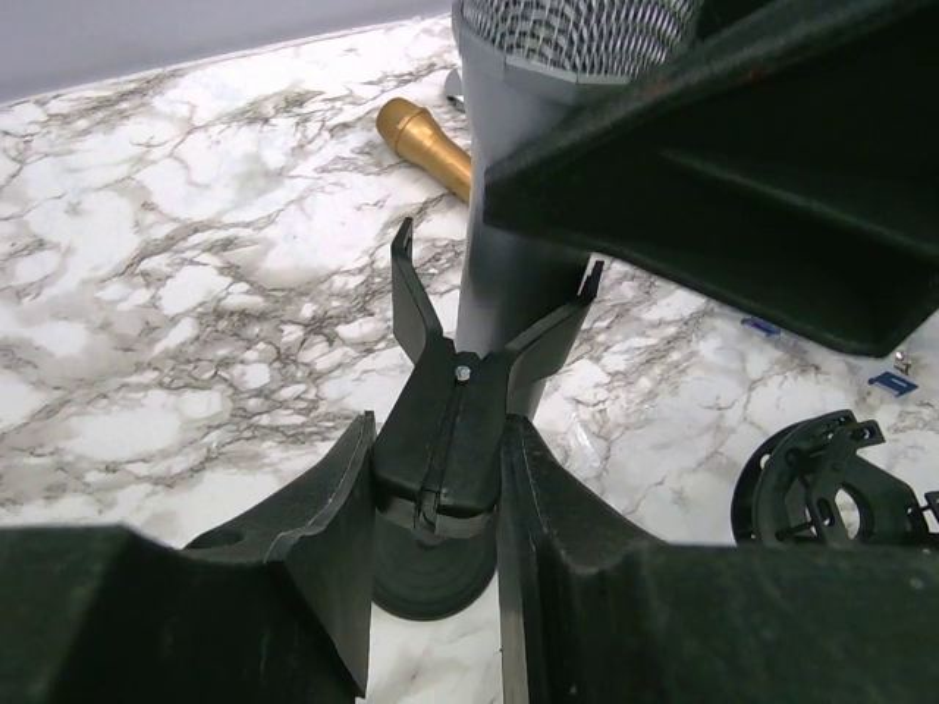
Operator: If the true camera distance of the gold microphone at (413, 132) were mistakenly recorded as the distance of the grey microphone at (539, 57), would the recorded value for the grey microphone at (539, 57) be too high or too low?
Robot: too high
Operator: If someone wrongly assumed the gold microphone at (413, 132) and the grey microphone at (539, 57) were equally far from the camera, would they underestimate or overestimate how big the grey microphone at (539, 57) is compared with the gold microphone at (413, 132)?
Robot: overestimate
